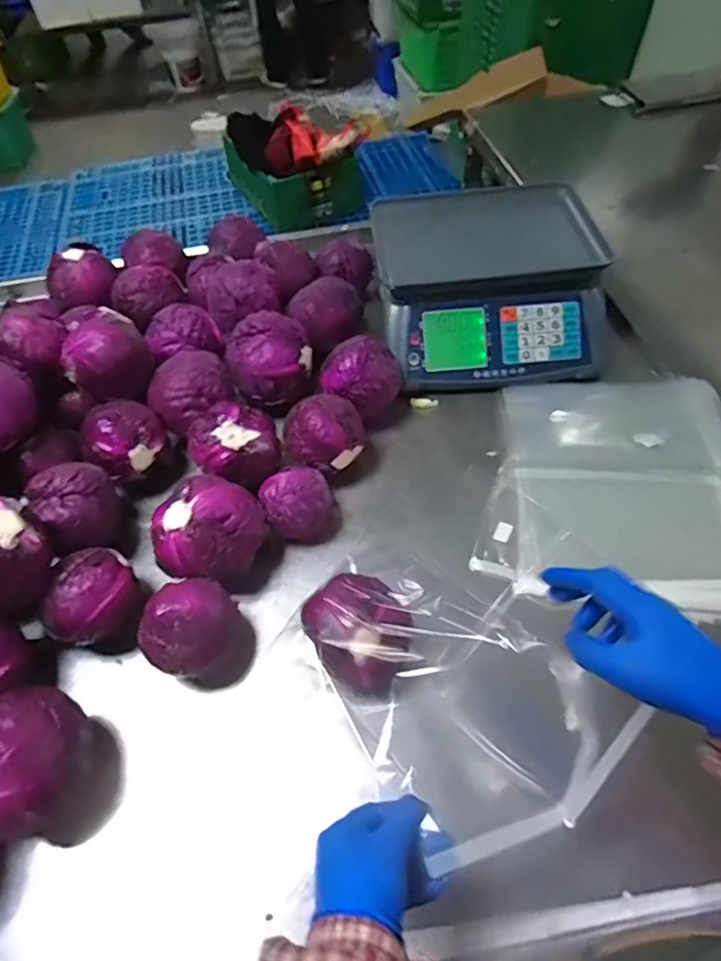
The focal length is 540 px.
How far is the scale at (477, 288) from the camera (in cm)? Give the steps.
Edges: (374, 262), (612, 262)
Real size ≈ 37.7 cm
Size in pixels = 612 - 374 = 238 px
Depth = focal length * real size / size in pixels = 540 * 37.7 / 238 = 85.5 cm
